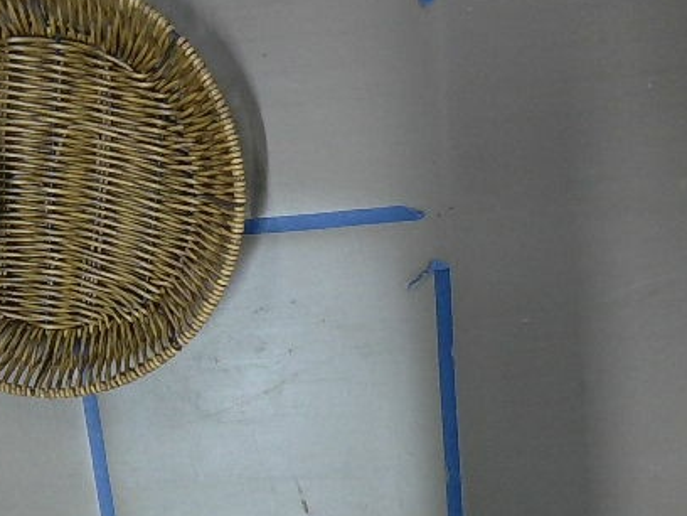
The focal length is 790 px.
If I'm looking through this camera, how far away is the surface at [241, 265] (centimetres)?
49.6 centimetres
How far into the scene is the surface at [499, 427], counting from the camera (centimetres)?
50.8 centimetres
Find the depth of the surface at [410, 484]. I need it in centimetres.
51.6 centimetres
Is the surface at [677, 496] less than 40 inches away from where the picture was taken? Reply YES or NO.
YES
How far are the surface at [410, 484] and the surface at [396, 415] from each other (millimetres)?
50 millimetres
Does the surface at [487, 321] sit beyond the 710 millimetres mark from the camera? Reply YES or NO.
NO
